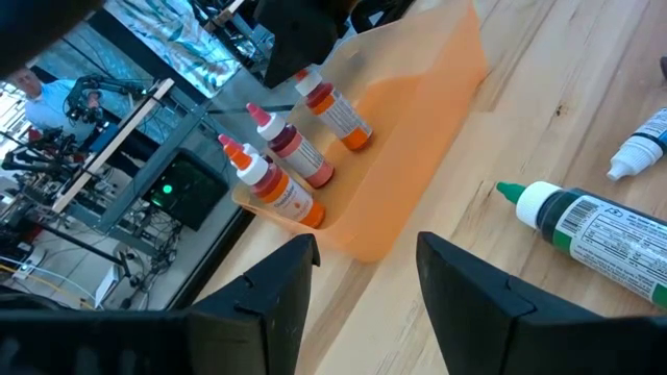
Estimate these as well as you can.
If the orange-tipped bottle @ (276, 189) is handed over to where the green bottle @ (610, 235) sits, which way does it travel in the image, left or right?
Right.
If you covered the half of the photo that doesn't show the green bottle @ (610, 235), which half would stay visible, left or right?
Right.
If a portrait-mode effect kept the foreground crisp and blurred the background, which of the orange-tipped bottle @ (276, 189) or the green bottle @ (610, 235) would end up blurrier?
The orange-tipped bottle.
